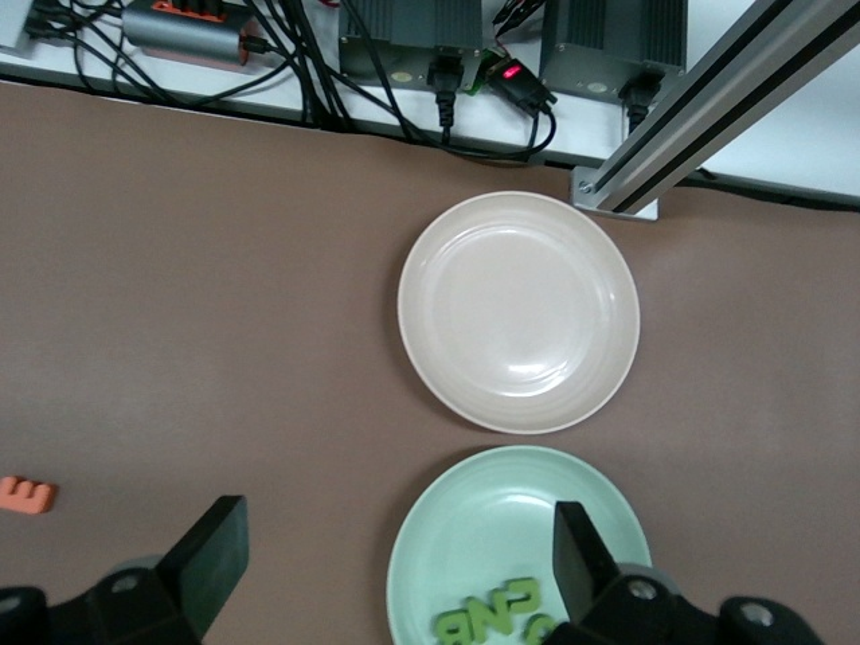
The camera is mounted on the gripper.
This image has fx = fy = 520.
Q: Can you tell me the distance from the gripper's fingers to the orange letter at pixel (x=24, y=495), in centimetres?
A: around 34.0 centimeters
Q: How far does the plate at pixel (x=497, y=519) sit to either side of the jaws, in centimetres?
A: 5.9 centimeters right
Q: How much approach distance remains between the fingertips and the plate at pixel (x=497, y=519), in centimetres?
A: around 22.8 centimeters
